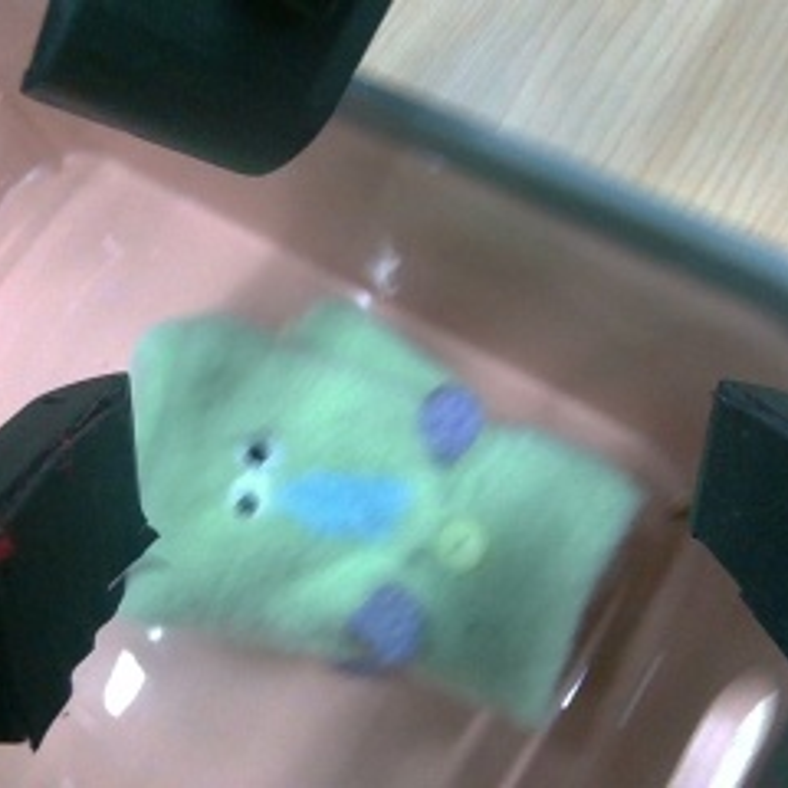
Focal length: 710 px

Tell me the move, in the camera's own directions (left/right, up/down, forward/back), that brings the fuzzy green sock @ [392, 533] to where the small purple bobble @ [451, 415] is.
right by 1.3 centimeters; up by 2.4 centimeters; forward by 0.5 centimeters
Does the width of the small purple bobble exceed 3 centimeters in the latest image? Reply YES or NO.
NO
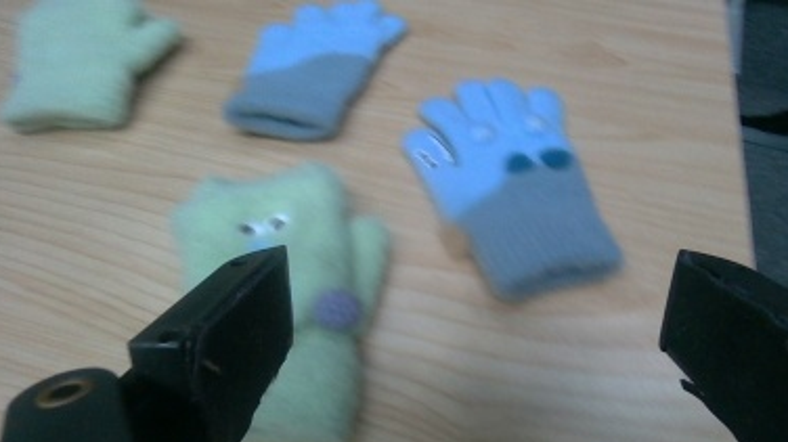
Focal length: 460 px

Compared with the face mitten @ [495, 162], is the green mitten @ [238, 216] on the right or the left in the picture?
left
